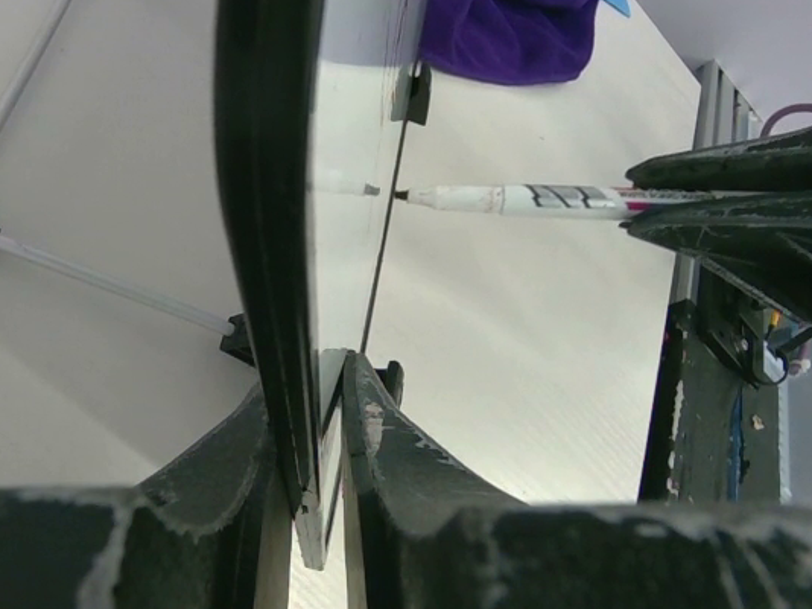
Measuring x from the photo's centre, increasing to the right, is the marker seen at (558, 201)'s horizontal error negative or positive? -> Positive
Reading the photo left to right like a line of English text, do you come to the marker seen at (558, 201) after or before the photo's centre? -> After
